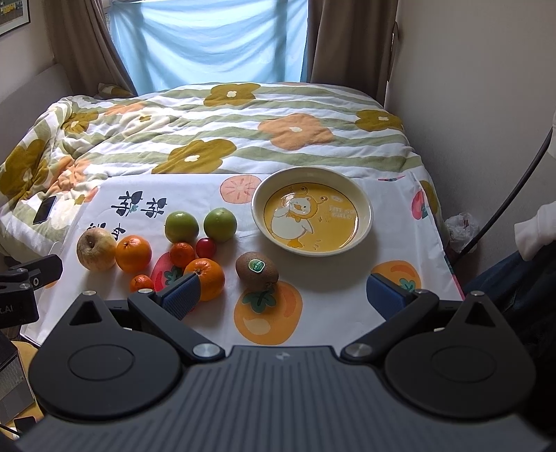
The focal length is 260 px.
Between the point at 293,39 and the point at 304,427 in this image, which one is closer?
the point at 304,427

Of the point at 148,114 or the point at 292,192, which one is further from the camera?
the point at 148,114

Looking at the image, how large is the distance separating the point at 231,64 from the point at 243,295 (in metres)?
1.521

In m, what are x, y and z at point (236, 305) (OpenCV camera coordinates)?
(-0.060, 0.124, 0.339)

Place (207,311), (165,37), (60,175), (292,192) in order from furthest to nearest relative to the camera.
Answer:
1. (165,37)
2. (60,175)
3. (292,192)
4. (207,311)

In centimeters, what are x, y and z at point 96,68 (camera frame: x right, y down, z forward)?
(-125.4, -99.6, 122.5)

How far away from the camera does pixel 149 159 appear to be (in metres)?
0.863

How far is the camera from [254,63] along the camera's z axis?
1.426 meters

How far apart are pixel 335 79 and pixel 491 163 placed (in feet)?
3.344

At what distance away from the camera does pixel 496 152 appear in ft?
2.009

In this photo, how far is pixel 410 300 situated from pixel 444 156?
1.076 meters

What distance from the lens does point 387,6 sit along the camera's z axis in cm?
96.3

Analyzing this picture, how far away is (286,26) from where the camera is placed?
49.76 inches

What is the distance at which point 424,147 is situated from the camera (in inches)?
41.27

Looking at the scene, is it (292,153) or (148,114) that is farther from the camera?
(148,114)

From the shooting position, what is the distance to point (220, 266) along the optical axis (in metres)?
0.345

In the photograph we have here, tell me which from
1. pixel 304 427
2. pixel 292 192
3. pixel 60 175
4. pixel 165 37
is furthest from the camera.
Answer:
pixel 165 37

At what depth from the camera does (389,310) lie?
104 millimetres

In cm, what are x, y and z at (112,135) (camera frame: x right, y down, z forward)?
(-77.2, -36.4, 97.1)

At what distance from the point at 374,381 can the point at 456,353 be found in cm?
2.4

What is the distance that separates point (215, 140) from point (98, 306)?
2.958 feet

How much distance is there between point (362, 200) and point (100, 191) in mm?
545

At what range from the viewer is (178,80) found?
144.5cm
